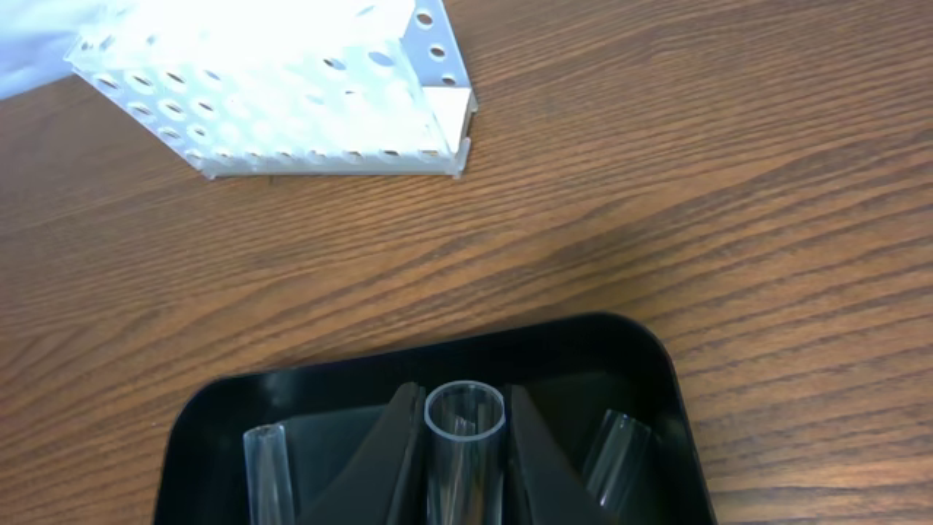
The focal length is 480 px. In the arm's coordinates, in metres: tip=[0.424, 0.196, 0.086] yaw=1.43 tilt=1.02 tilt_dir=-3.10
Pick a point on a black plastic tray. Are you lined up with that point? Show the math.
Black plastic tray: at (656, 381)
Spot straight below the gripper: (465, 413)
Offset right in the image ~ 0.046 m
Offset up in the image ~ 0.025 m
Image right, in the arm's axes = (cos(yaw), sin(yaw)) = (cos(1.43), sin(1.43)) = (0.140, 0.990)
Image up, in the arm's axes = (-sin(yaw), cos(yaw)) = (-0.990, 0.140)
Move = offset right * image right + offset up * image up = 0.046 * (0.140, 0.990) + 0.025 * (-0.990, 0.140) = (-0.018, 0.049) m
Goal = tip + move = (0.424, 0.196) + (-0.018, 0.049) = (0.406, 0.245) m
Distance to move = sqrt((-0.018)**2 + 0.049**2) = 0.052 m
Lined up (within 0.02 m)? 0.052 >= 0.02, so no
